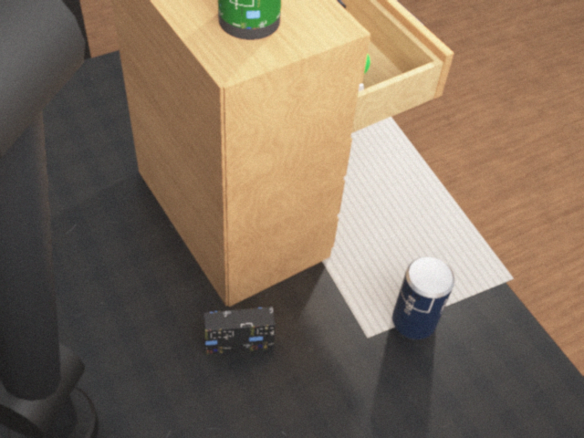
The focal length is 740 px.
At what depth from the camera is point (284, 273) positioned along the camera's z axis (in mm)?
1102

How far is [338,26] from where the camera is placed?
81.8 centimetres

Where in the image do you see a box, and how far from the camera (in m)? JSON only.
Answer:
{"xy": [239, 330], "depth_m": 0.992}

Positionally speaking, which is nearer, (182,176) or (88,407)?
(88,407)

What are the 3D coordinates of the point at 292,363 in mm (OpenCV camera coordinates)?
(1, 202, 1033)

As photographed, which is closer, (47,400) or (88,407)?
(47,400)

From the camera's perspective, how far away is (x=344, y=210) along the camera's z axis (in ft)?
3.955

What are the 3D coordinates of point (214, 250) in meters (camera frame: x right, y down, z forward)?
(-0.106, 0.043, 1.014)

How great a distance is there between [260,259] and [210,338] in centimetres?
12.8

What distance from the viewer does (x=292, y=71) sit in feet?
2.577

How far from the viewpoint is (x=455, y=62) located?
2.577 meters

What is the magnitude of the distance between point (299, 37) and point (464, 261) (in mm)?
512

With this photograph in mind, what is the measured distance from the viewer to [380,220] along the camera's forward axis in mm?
1197

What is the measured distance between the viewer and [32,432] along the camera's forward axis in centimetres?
83.0

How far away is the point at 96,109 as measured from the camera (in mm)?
1317

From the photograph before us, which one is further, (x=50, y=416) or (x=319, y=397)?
(x=319, y=397)

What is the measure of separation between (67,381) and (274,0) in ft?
1.575

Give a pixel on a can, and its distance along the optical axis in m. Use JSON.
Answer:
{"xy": [422, 297], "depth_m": 0.976}

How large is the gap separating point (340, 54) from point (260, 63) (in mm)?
95
